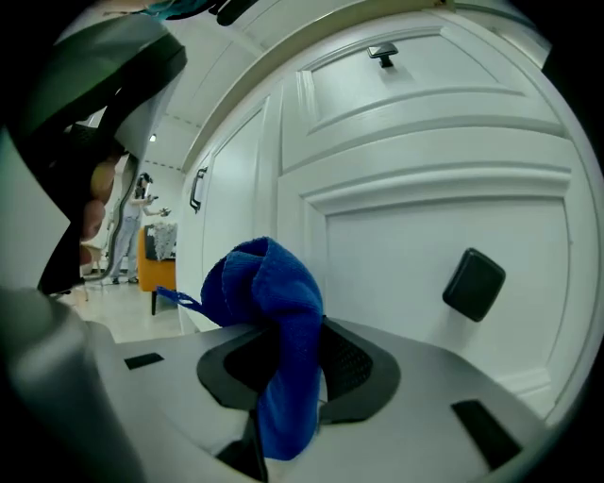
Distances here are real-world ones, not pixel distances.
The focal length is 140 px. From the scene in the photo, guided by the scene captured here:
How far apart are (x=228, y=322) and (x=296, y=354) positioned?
0.060 meters

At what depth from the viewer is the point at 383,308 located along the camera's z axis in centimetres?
8.3

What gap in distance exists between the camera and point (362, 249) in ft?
0.308

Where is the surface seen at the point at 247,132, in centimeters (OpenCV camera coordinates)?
(-9.8, -20.2, 20.6)

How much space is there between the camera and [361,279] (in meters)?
0.093

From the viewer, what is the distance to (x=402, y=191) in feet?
0.249

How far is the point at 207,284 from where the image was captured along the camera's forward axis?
0.102 m

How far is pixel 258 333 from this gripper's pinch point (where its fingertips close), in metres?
0.040

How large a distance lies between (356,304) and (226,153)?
1.155 ft

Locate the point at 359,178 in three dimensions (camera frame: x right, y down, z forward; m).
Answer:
(0.040, -0.047, 0.091)

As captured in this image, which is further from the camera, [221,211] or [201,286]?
[201,286]

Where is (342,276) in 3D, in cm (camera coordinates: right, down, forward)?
(2.9, 2.3, 10.1)

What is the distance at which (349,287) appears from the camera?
98 mm

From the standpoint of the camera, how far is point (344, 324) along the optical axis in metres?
0.086

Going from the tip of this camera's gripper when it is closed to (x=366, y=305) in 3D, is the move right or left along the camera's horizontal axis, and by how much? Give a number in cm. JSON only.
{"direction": "right", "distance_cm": 5.1}

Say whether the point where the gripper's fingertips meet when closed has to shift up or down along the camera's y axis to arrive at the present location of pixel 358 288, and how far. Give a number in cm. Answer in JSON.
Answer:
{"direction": "up", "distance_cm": 2.3}

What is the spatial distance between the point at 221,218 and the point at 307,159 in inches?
7.14

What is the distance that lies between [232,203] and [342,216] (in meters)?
0.176

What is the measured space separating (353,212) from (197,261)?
1.179ft

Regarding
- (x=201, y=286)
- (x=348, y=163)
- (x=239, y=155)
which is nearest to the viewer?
(x=348, y=163)

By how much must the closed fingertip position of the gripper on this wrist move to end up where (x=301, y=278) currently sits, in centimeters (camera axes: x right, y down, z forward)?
(0.6, -3.0, -0.9)

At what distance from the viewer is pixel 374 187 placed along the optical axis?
0.280 feet

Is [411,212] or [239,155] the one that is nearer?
[411,212]

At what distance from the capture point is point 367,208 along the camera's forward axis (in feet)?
0.300

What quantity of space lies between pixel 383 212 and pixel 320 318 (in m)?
0.084

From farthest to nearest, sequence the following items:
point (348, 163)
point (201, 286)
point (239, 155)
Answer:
point (201, 286) > point (239, 155) > point (348, 163)

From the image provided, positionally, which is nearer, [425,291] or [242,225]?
[425,291]
